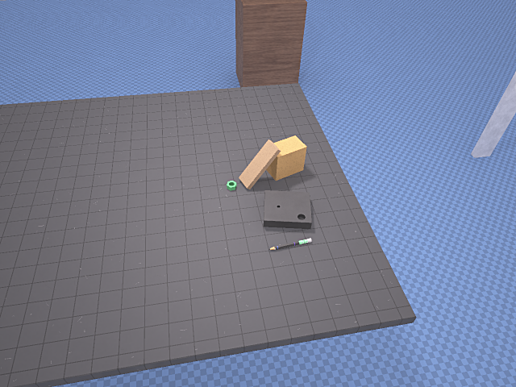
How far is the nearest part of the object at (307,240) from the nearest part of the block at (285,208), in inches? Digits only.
1.4
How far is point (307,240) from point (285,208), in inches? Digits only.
4.3
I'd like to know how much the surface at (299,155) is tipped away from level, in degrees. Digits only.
90
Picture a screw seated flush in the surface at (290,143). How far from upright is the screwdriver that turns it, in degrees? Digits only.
0
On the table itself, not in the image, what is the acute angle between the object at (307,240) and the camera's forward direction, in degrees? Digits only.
72
